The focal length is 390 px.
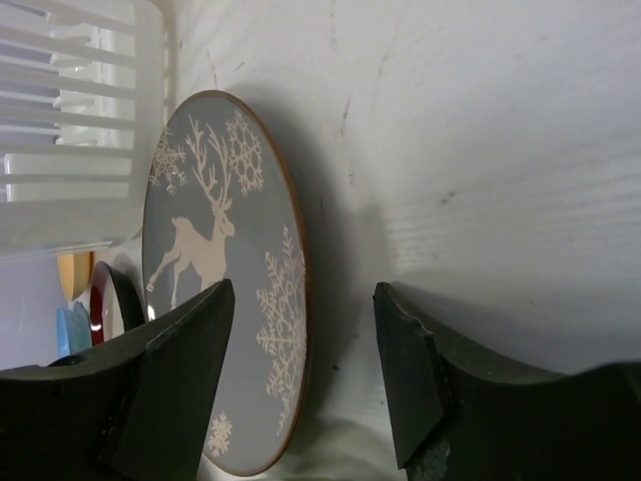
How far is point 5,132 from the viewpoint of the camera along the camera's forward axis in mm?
251

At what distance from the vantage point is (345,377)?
6.73 inches

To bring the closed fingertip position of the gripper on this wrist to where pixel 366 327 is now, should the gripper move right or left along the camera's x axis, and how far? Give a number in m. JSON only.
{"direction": "right", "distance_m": 0.025}

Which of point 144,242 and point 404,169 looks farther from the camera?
point 144,242

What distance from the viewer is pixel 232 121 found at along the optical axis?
0.201m

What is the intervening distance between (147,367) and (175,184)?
0.725 feet

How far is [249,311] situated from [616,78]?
187mm

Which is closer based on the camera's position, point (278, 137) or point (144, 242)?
point (278, 137)

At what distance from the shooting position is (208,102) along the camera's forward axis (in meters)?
0.213

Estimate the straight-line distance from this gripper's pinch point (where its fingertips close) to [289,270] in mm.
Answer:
32

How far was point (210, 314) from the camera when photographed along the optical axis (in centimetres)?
11.8

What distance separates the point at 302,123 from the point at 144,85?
0.180 metres

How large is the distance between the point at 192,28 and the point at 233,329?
0.206m

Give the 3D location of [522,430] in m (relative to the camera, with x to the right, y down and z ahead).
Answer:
(0.026, 0.023, 0.050)

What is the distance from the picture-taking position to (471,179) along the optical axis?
0.121 metres

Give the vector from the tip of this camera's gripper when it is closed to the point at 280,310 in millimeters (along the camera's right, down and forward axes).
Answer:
(-13, 15, 44)

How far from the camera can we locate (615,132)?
92mm

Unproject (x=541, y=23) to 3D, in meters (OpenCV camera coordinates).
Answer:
(0.059, -0.059, 0.103)

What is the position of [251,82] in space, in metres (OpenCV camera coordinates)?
(-0.038, -0.090, 0.214)

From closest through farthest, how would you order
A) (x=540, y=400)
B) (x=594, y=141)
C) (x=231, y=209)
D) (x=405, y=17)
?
(x=540, y=400) < (x=594, y=141) < (x=405, y=17) < (x=231, y=209)

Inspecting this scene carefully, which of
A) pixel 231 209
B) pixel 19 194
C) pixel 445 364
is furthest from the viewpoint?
pixel 19 194

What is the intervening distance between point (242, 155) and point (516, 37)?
0.449ft

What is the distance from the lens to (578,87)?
9.7 cm

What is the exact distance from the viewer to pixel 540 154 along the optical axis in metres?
0.105

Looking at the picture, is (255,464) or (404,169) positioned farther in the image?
(255,464)

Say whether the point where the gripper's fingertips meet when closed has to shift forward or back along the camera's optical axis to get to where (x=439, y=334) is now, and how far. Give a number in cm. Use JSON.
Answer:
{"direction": "back", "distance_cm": 5.6}

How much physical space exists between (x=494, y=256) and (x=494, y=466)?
2.81 inches
